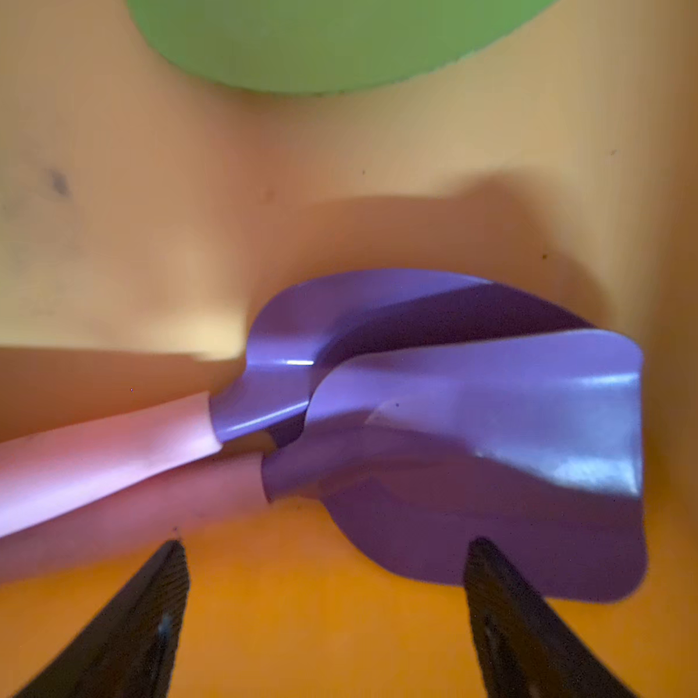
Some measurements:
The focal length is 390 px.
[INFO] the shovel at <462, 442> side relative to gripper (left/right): right
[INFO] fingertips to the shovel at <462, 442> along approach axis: 0.8 in
